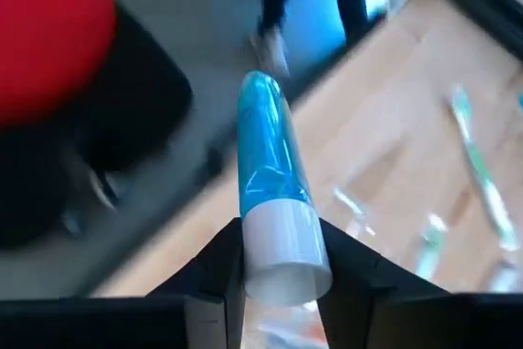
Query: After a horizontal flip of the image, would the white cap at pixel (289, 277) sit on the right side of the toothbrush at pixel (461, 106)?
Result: yes
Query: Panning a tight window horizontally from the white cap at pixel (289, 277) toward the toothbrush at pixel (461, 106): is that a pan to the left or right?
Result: right
